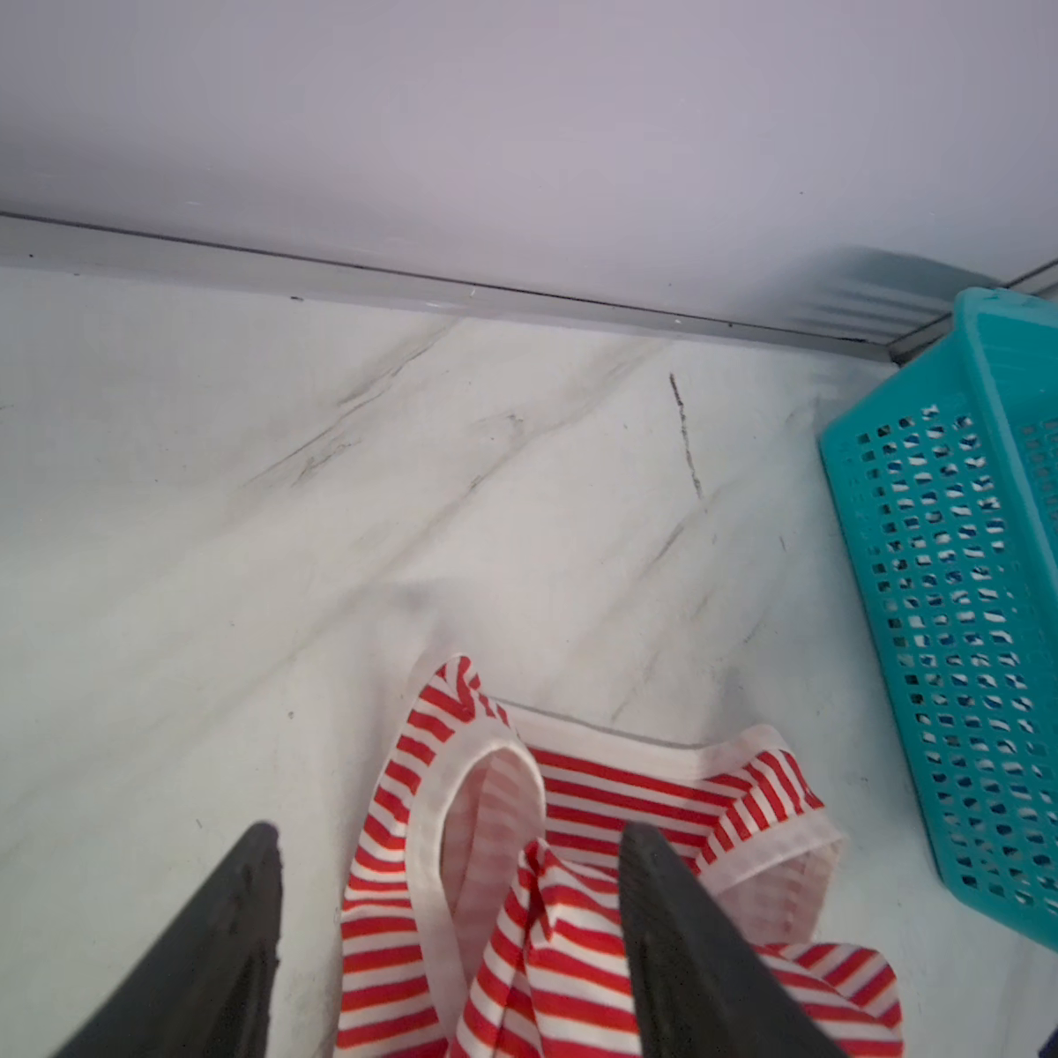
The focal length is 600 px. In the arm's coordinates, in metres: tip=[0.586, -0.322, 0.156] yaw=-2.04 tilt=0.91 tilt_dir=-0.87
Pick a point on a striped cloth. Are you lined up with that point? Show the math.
Striped cloth: at (477, 916)
Going straight down, the gripper lands at: (282, 806)
Gap right in the image ~ 0.058 m
Gap up in the image ~ -0.031 m
Image right, in the arm's axes = (cos(yaw), sin(yaw)) = (cos(-2.04), sin(-2.04)) = (-0.452, -0.892)
Image up, in the arm's axes = (-sin(yaw), cos(yaw)) = (0.892, -0.452)
Move = gap right * image right + gap up * image up = 0.058 * (-0.452, -0.892) + (-0.031) * (0.892, -0.452) = (-0.054, -0.038) m
Goal = tip + move = (0.586, -0.322) + (-0.054, -0.038) = (0.532, -0.360) m
Distance to move = sqrt((-0.054)**2 + (-0.038)**2) = 0.066 m
Lined up (within 0.02 m)? 0.066 >= 0.02, so no
